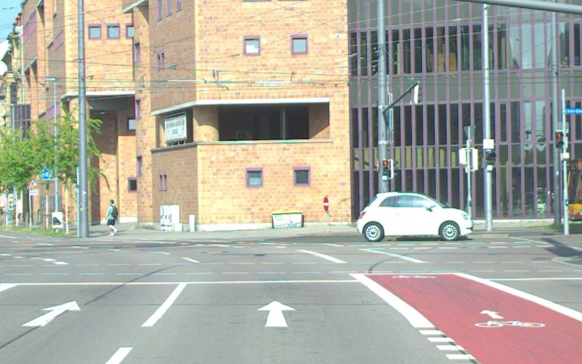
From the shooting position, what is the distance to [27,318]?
2272 centimetres

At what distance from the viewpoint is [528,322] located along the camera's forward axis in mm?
21938

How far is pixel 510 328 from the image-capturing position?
21153 millimetres

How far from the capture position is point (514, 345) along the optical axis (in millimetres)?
18805

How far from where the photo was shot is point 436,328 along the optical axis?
69.6 ft

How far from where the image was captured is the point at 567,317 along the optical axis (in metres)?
23.0

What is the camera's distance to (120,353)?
17864 millimetres

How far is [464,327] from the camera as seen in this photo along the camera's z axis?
21437mm
